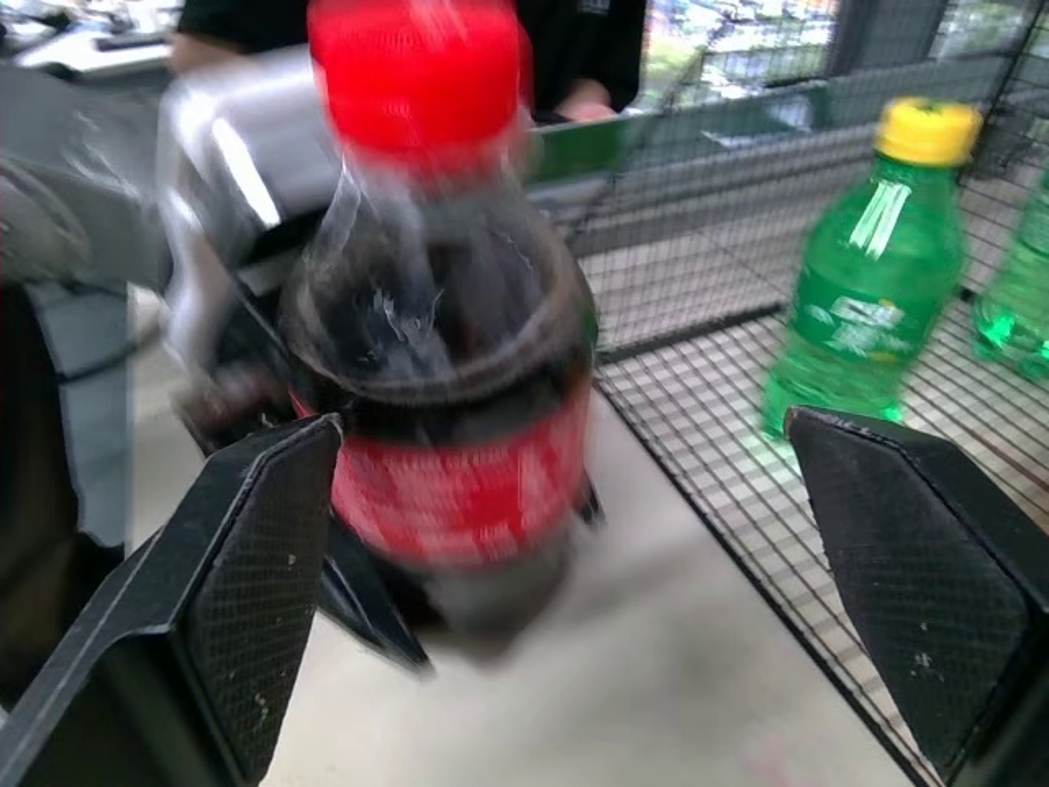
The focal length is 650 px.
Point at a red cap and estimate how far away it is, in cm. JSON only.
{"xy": [420, 89], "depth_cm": 8.3}
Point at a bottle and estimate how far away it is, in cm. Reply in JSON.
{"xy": [882, 261], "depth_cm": 24.0}
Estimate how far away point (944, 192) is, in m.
0.233
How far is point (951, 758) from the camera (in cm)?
6.6
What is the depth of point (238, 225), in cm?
12.7
